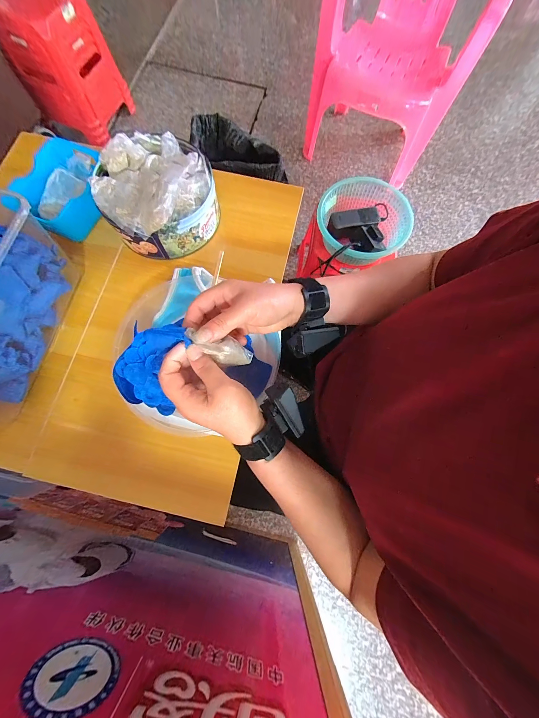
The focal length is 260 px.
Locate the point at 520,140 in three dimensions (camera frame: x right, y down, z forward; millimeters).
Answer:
(1076, -940, 1103)

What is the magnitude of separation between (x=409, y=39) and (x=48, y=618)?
1.72m

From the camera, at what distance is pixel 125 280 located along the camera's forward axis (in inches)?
17.26

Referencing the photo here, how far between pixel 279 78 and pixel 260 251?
128.9 cm

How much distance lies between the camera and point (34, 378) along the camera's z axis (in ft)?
1.29

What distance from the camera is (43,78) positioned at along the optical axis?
84.8cm

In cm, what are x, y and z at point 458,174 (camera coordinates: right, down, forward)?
(79.4, -77.4, 107.7)

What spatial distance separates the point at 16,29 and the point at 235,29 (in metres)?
0.90

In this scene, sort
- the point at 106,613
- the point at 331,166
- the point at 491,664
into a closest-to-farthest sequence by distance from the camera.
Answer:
the point at 491,664, the point at 106,613, the point at 331,166

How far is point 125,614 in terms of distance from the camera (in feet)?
1.21

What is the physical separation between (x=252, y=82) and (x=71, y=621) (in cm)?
178.5

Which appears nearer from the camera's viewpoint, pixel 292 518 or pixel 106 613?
pixel 292 518

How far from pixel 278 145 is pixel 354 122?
1.152ft

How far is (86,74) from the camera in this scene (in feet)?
2.99

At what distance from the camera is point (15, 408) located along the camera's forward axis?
0.38 metres

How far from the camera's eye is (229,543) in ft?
2.13

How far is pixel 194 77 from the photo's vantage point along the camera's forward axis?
113.0 centimetres

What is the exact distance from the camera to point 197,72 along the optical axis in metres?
1.15

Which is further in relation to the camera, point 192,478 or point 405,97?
point 405,97

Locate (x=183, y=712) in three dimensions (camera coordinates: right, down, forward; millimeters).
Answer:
(-91, 374, 272)

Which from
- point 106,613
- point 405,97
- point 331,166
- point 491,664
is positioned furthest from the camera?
point 331,166

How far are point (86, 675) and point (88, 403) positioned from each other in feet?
1.02

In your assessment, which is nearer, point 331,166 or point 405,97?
point 405,97
